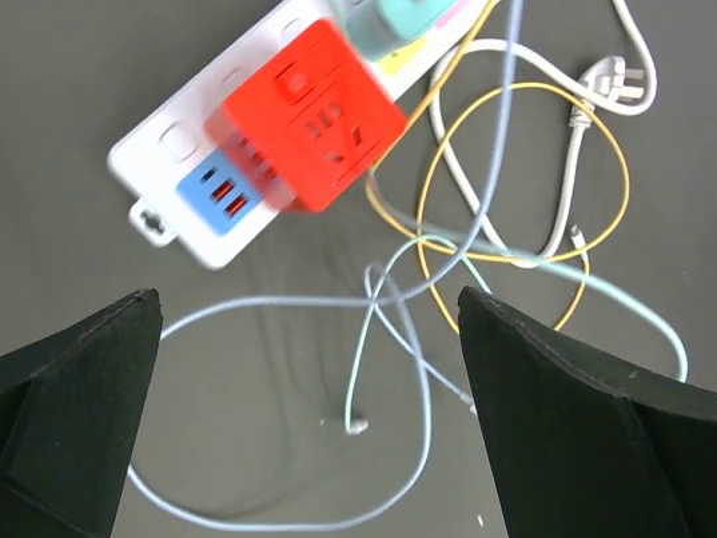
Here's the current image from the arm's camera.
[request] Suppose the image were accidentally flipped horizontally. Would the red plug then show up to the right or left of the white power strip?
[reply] left
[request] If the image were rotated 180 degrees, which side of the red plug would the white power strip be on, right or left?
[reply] right
